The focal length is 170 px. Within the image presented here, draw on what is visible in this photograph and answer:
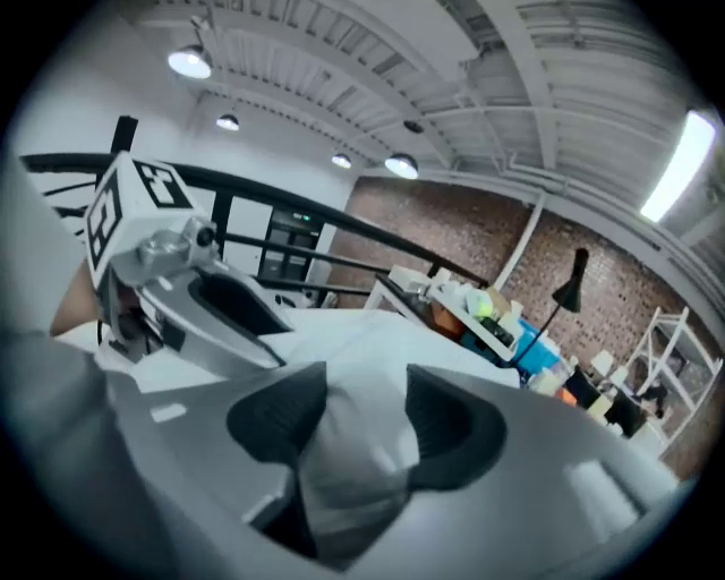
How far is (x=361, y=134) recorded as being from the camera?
3.143 meters

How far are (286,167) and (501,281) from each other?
20.026 feet

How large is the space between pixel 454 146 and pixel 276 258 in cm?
629.7

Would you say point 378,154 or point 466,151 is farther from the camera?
point 378,154

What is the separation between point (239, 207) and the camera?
437.5 centimetres

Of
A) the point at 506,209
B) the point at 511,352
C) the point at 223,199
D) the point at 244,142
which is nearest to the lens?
the point at 511,352

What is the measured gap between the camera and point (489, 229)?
2328 mm

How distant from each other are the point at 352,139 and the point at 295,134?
213.6 centimetres

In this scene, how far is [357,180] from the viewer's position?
19.183ft

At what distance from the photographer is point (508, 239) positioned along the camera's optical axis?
2.089 m

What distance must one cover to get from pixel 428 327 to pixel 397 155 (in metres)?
2.466

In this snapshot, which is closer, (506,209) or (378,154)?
(506,209)

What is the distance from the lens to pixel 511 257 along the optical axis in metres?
1.937

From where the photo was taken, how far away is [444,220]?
3.006m

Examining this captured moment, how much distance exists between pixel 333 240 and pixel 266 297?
6809 mm

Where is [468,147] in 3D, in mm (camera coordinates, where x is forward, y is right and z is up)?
(2298, 1856, 2404)

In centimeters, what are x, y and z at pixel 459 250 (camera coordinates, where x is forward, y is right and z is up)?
(272.6, 164.8, 54.1)

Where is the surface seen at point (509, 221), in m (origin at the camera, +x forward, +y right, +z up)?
(2.081, 2.225, 0.932)

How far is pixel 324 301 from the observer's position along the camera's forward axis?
5773 mm

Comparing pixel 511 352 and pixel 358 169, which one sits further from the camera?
pixel 358 169

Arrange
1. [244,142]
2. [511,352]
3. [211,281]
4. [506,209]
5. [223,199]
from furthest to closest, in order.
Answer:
[244,142] > [506,209] > [223,199] > [511,352] > [211,281]

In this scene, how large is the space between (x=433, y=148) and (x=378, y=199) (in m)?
2.378

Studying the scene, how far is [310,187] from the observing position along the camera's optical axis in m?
5.146
